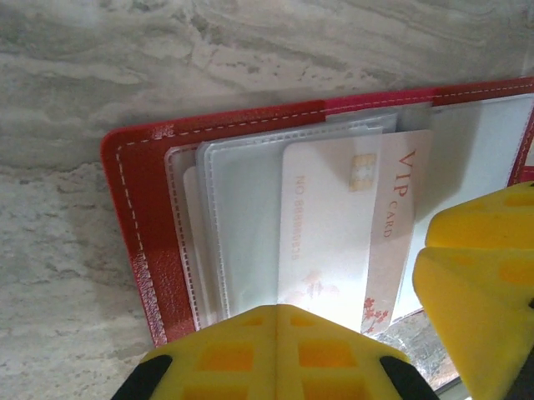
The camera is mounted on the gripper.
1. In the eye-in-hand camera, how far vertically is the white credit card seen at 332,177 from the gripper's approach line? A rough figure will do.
I'd say 36 mm up.
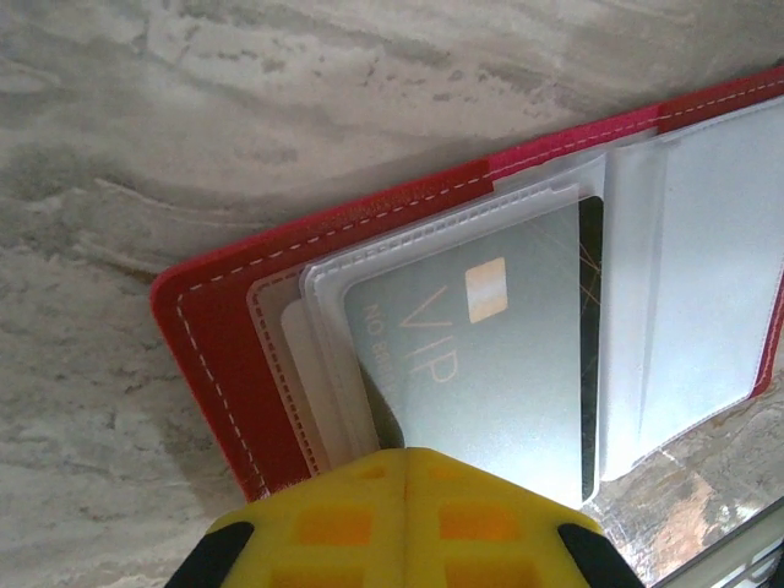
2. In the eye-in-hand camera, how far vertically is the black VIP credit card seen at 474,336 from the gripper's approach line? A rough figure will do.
I'd say 25 mm up.
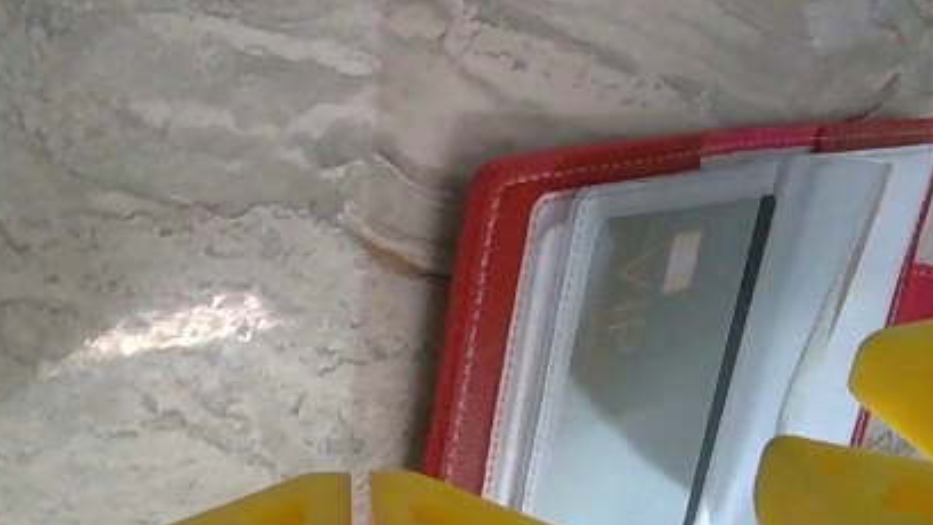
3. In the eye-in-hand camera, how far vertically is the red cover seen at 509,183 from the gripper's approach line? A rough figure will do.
I'd say 15 mm up.
